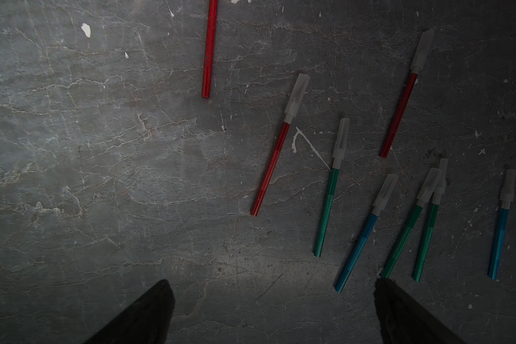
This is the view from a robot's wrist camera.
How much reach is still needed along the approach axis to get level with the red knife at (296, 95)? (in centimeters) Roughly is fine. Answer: 16
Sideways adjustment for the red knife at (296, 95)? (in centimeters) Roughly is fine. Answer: right: 2
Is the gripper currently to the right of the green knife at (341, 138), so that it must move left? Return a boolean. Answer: false
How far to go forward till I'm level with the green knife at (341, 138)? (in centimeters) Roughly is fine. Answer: 15
